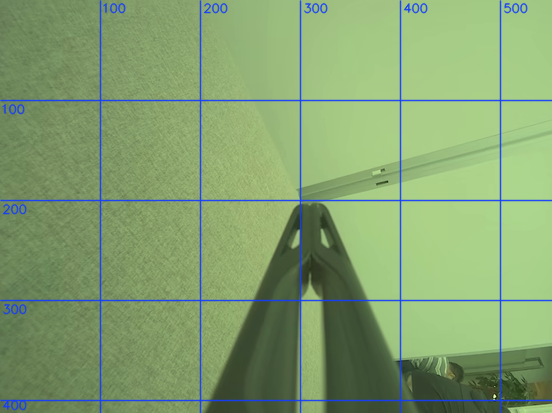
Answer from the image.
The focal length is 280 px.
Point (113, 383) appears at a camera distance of 14.6 centimetres.
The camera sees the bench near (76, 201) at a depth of 14.8 centimetres.
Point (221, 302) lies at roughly 22.1 centimetres from the camera.
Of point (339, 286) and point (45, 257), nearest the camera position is point (339, 286).
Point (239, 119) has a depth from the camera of 32.3 centimetres.
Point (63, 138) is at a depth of 14.8 centimetres.
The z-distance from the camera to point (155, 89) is 21.1 centimetres.
